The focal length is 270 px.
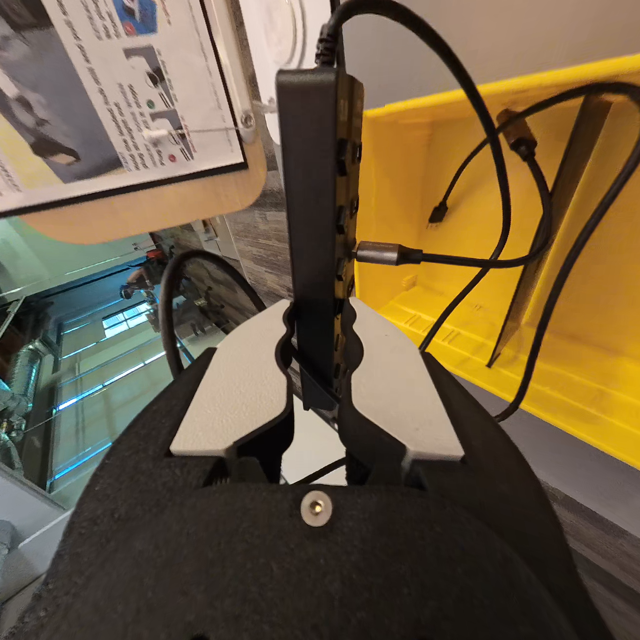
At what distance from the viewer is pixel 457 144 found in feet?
0.839

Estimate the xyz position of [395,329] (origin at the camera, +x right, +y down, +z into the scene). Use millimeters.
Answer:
(29, 4, 105)

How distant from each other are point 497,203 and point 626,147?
0.082 meters

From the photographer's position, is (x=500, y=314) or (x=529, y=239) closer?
(x=529, y=239)

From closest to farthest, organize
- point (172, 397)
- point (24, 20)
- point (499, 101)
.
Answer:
point (172, 397) → point (499, 101) → point (24, 20)

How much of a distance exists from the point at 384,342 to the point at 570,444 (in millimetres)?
368

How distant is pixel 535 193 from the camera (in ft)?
0.747

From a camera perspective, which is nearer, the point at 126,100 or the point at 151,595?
the point at 151,595

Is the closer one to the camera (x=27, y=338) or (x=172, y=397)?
(x=172, y=397)

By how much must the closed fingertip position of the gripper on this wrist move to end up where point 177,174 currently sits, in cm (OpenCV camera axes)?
(-14.1, -13.7, 12.4)

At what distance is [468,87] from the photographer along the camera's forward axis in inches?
4.75

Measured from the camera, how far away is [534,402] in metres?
0.218

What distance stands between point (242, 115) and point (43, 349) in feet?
20.684

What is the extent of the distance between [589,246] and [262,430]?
0.292 m

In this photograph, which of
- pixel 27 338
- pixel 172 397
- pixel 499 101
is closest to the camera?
pixel 172 397

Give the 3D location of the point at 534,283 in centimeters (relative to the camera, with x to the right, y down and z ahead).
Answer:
(20.3, -3.4, 25.4)

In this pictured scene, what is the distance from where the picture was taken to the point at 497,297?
0.291m

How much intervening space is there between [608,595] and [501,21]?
225.5cm

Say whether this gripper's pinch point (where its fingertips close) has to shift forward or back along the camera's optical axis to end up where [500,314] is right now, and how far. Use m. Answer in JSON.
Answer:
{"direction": "forward", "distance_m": 0.151}

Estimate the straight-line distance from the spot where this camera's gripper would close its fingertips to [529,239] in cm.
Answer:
22.7

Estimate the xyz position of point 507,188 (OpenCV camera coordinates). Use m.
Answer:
(0.122, -0.086, 0.175)

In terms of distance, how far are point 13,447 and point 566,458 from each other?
168.38 inches

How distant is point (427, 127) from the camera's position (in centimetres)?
26.3

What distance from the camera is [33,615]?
0.040m

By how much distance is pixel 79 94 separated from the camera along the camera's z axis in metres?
0.221

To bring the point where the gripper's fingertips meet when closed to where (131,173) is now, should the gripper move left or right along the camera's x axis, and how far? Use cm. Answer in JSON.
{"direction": "left", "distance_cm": 17.9}

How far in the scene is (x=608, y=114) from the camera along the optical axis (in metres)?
0.181
